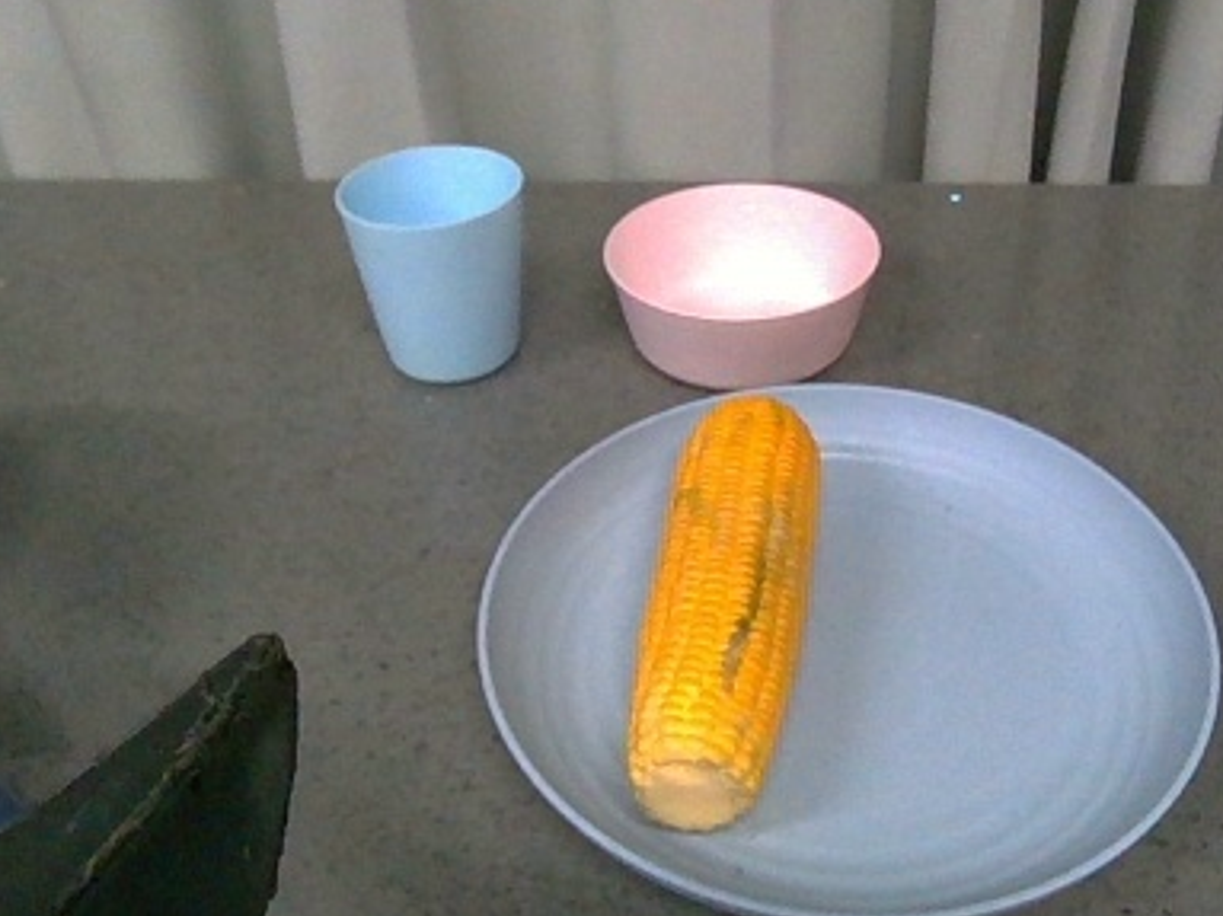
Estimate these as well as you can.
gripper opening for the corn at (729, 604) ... 47 millimetres
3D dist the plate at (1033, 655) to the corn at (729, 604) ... 109 millimetres
